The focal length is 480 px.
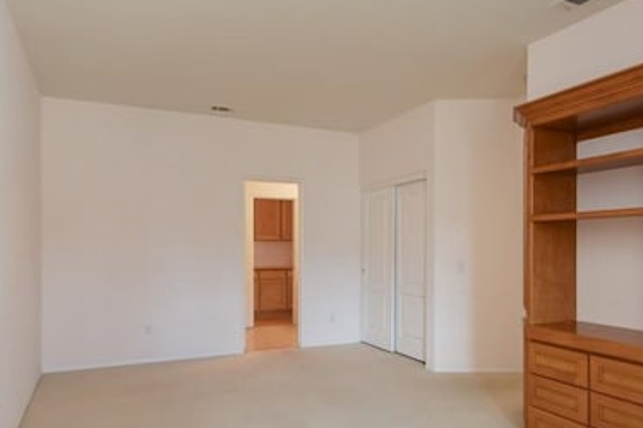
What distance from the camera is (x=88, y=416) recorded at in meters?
3.28

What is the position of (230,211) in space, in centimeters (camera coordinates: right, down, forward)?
(-103, -1, 540)

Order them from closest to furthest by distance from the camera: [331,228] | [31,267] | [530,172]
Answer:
[530,172] < [31,267] < [331,228]

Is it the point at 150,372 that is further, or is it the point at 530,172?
the point at 150,372

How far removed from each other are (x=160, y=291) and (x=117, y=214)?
36.0 inches

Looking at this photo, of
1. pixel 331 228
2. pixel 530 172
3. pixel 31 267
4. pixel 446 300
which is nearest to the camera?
pixel 530 172

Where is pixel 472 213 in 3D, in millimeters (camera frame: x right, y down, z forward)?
(1460, 11, 4867)

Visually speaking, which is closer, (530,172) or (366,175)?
(530,172)

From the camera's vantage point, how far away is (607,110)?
2922 mm

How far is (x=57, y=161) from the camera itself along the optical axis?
4.63 meters

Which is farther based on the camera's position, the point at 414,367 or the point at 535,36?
the point at 414,367

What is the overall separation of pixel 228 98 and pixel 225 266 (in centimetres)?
182

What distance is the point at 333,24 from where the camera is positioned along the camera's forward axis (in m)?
3.25

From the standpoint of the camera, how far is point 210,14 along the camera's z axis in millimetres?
3066

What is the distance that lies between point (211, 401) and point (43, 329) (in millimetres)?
1998

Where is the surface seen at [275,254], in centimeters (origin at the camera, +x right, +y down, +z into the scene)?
(-85, 75, 866)

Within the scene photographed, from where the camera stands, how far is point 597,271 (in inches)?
126

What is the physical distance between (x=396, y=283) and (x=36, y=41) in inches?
163

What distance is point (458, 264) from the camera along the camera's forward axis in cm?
483

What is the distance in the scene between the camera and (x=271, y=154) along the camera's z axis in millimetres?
5700

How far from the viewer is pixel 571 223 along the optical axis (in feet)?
11.0

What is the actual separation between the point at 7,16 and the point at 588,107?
11.3ft

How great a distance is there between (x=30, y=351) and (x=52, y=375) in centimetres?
76
